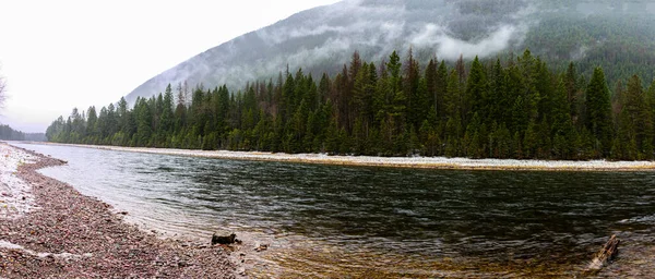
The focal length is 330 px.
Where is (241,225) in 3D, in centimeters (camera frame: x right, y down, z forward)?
(-410, 410, 1557)

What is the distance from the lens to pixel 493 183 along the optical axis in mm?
33438

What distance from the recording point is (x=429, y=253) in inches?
464

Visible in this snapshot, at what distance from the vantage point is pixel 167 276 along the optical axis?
8711 millimetres

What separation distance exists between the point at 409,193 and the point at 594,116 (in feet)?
245

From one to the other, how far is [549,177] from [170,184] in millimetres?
43348

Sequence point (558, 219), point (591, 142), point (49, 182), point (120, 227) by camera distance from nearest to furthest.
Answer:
1. point (120, 227)
2. point (558, 219)
3. point (49, 182)
4. point (591, 142)

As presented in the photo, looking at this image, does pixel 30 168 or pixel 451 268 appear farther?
pixel 30 168

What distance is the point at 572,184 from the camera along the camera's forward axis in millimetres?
32781

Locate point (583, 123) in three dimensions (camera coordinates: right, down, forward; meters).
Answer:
(61.84, -3.82, 78.69)

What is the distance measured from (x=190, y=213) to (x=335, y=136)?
2388 inches

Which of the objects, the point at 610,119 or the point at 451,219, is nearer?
the point at 451,219

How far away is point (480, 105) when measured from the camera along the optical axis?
7906cm

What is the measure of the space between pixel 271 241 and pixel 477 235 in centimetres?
885

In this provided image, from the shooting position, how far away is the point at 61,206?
16047 mm

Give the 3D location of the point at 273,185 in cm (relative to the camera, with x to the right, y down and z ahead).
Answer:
(-503, 432, 3033)

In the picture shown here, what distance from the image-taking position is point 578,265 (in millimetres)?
10523

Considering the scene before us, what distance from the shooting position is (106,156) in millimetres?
73812

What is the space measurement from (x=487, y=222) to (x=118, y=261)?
15.9 metres

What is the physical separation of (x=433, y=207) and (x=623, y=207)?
38.6 feet

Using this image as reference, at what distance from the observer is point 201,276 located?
8.91m

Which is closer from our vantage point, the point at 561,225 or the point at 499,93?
the point at 561,225

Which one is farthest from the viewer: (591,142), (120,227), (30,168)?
(591,142)
